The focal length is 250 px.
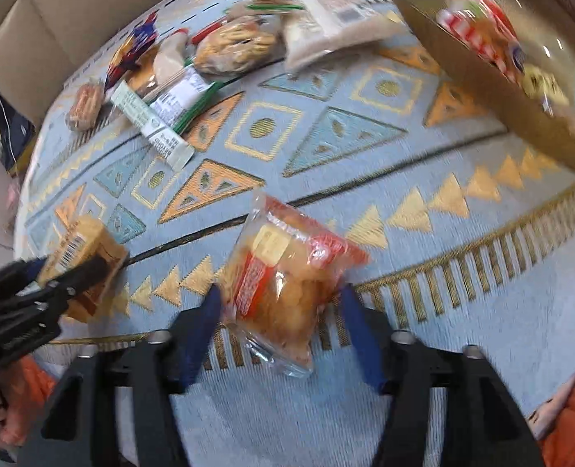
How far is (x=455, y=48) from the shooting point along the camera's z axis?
8.9cm

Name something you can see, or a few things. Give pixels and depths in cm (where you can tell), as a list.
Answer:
- red snack packet [480, 25]
- golden bowl [484, 78]
- orange pastry bag [284, 283]: 10.4 cm

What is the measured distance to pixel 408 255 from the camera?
0.120 meters

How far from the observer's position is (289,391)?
11.8cm

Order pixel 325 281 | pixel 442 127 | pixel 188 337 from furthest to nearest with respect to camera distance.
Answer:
pixel 442 127 > pixel 325 281 > pixel 188 337

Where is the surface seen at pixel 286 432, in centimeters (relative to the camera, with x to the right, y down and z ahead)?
(0.0, 11.2, 11.0)

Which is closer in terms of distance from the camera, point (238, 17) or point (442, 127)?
point (442, 127)

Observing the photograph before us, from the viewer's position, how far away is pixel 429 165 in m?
0.127

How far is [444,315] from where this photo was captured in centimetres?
10.5

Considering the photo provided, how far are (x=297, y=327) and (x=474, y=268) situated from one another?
0.315 ft

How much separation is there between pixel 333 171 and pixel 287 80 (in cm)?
8.7

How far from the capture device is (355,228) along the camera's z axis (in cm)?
13.2

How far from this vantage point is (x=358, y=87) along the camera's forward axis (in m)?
0.153

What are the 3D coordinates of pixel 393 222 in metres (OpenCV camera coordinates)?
(0.056, -0.005, 0.127)

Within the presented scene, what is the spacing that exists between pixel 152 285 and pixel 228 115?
137 mm

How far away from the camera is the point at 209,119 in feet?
0.593

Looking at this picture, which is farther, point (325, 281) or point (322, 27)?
point (322, 27)

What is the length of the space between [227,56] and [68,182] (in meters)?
0.243
